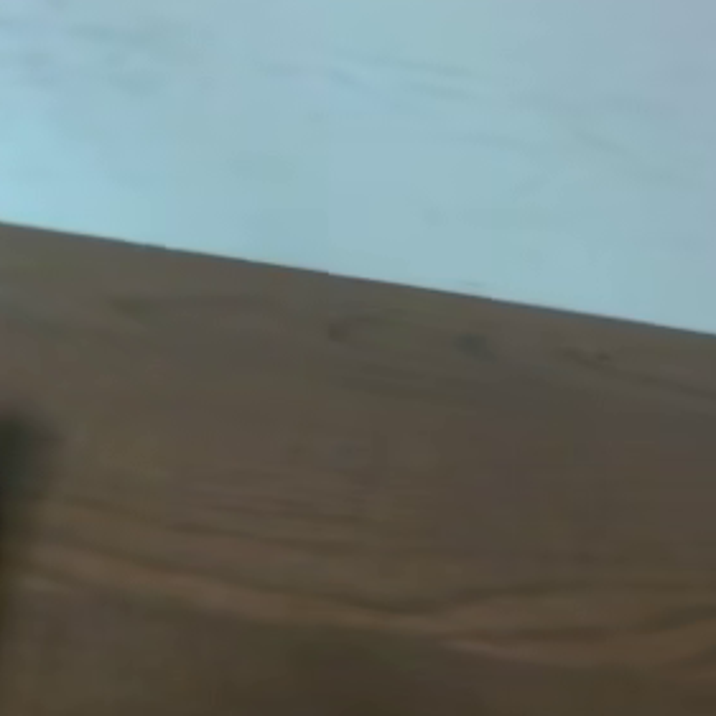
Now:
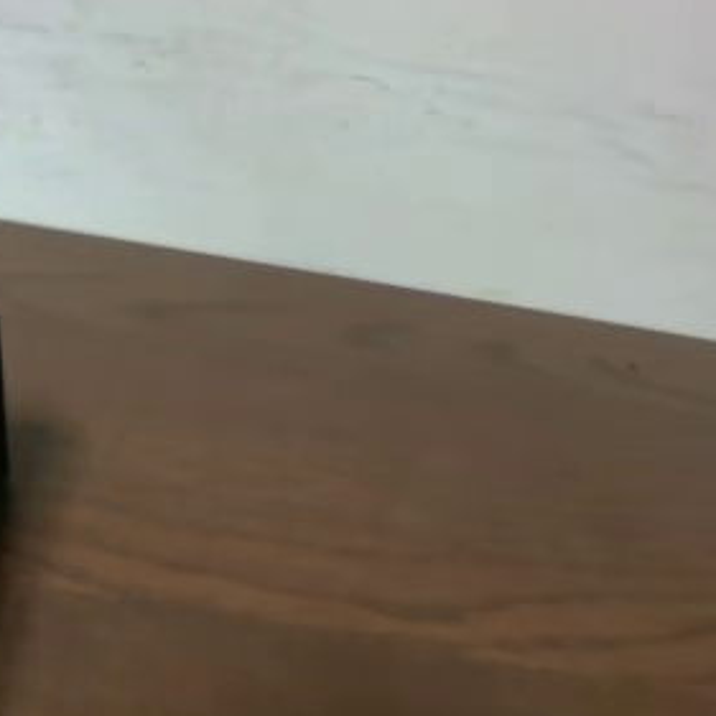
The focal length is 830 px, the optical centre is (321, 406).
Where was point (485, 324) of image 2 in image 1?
[463, 318]
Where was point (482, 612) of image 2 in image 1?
[462, 605]
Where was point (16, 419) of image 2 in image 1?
out of view
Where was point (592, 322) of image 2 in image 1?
[569, 314]
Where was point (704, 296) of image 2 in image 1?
[680, 287]
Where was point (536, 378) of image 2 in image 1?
[514, 371]
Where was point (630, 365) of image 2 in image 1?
[608, 357]
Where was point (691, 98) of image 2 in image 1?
[664, 90]
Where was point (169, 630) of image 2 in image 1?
[148, 629]
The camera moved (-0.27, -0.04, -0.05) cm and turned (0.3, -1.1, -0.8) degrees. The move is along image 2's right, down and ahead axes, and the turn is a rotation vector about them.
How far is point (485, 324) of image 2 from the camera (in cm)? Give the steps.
Match in image 1: (463, 318)
Lens distortion: small
With the camera's turn undone = (463, 318) rotated by (-0.3, 1.1, 0.8) degrees = (481, 324)
Disparity in x = 481 - 485 = -4 px, too small to triangulate
Depth: about 58.4 cm
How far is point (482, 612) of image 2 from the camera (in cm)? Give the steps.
Match in image 1: (462, 605)
Lens distortion: small
With the camera's turn undone = (462, 605) rotated by (-0.3, 1.1, 0.8) degrees = (476, 612)
Disparity in x = 476 - 482 = -6 px, too small to triangulate
Depth: about 35.0 cm
